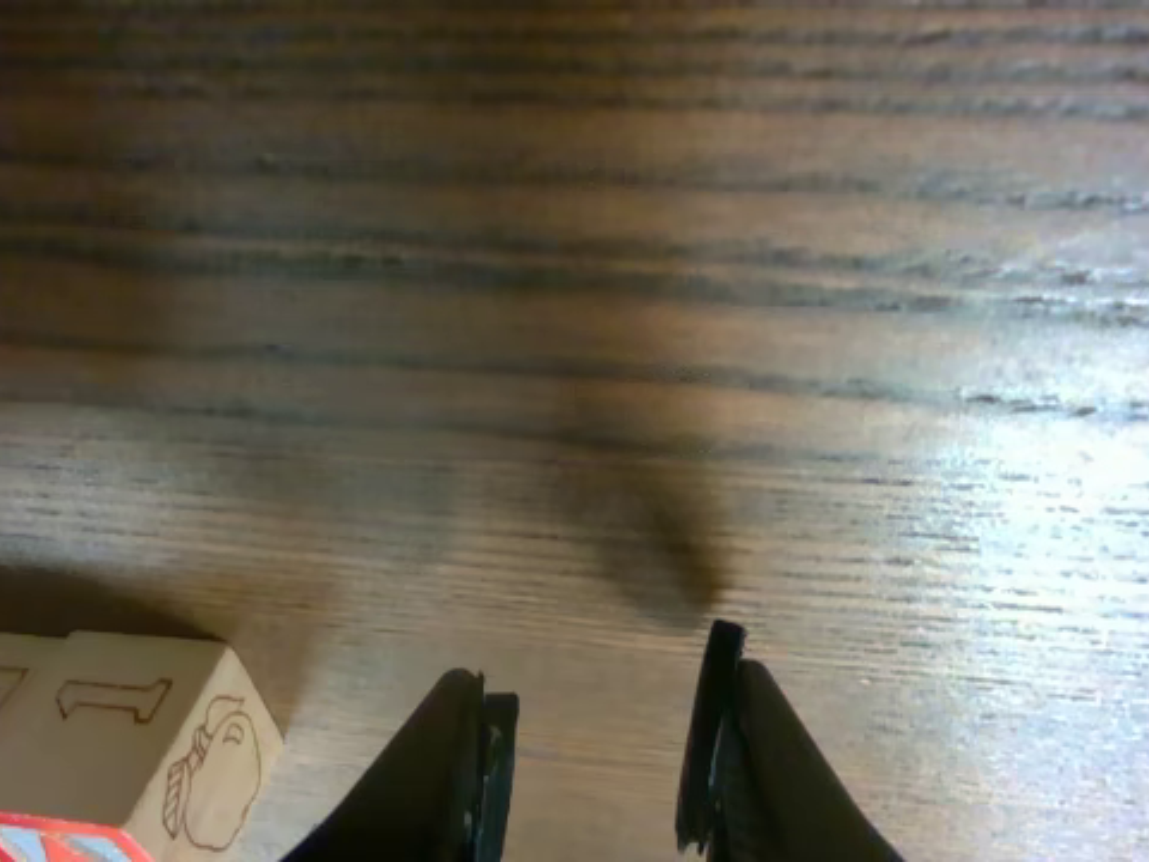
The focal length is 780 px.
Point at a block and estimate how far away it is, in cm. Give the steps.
Location: (140, 750)
Edges: (20, 715), (268, 768)
Span in pixels = sqrt((268 - 20)^2 + (768 - 715)^2) = 254 px
True span ≈ 3.9 cm
Depth = focal length * true span / span in pixels = 780 * 3.9 / 254 = 12.0 cm
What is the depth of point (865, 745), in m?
0.115
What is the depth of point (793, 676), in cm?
10.8
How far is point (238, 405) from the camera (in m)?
0.094
